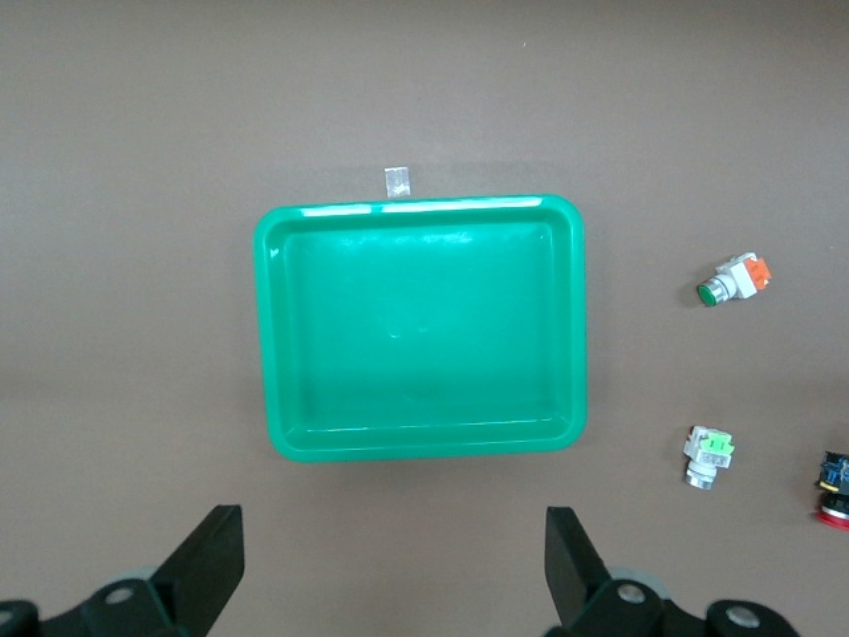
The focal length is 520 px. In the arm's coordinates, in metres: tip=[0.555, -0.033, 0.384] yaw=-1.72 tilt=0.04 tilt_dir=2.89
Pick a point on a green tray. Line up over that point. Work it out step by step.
Green tray: at (418, 333)
Spot straight below the gripper: (420, 337)
Gap right in the image: about -0.002 m
Gap up in the image: about 0.004 m
Image right, in the arm's axes = (cos(yaw), sin(yaw)) = (cos(-1.72), sin(-1.72)) = (-0.149, -0.989)
Image up, in the arm's axes = (-sin(yaw), cos(yaw)) = (0.989, -0.149)
Move = gap right * image right + gap up * image up = -0.002 * (-0.149, -0.989) + 0.004 * (0.989, -0.149) = (0.004, 0.001) m
Goal = tip + move = (0.555, -0.033) + (0.004, 0.001) = (0.559, -0.032) m
Distance to move = sqrt(0.004^2 + 0.001^2) = 0.004 m
Lined up to begin with (within 0.02 m)? 0.004 < 0.02, so yes
